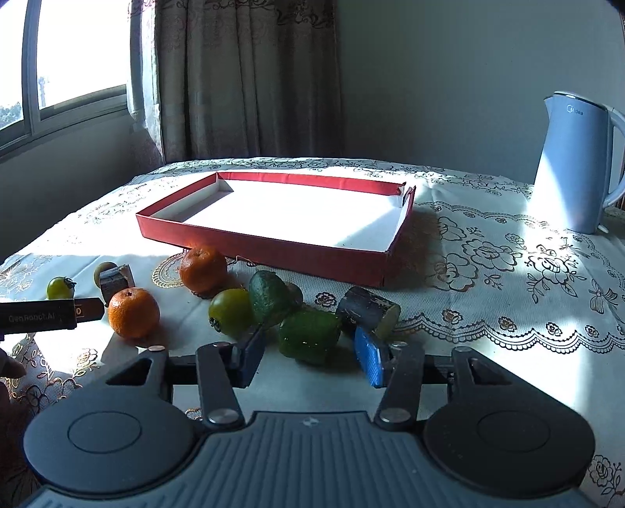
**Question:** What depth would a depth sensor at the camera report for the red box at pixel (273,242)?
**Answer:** Around 26.0 centimeters.

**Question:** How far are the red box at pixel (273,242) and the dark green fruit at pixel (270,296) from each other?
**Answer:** 8.4 centimeters

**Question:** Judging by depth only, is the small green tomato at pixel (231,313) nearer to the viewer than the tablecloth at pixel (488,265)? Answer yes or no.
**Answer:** Yes

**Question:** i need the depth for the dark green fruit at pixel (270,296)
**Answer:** It's 18.6 centimeters away.

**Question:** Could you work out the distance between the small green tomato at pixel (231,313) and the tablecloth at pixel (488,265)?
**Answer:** I'd say 25.5 centimeters.

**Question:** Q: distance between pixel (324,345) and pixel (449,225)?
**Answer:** Somewhere around 26.5 centimeters.

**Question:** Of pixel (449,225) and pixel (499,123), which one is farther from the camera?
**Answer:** Pixel (499,123) sits farther back.

